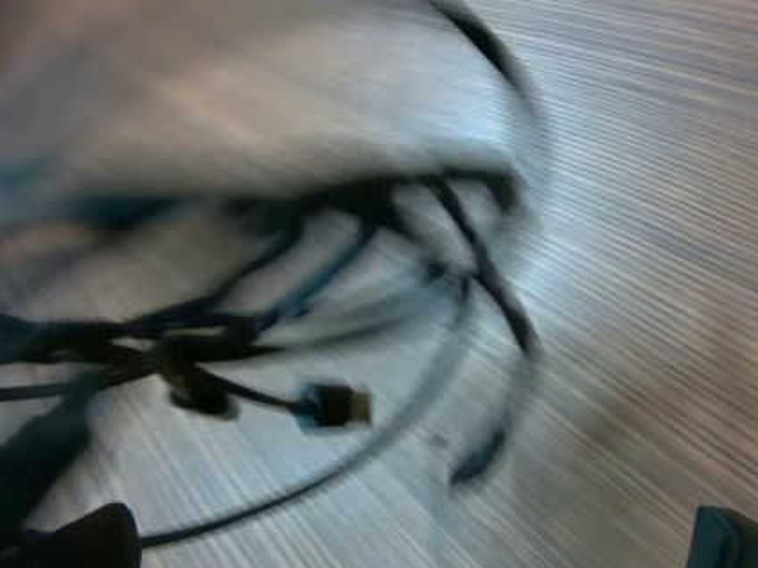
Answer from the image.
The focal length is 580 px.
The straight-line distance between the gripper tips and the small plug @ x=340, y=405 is 17.8 centimeters.
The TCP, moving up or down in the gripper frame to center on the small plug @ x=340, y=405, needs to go 7.5 centimeters down.
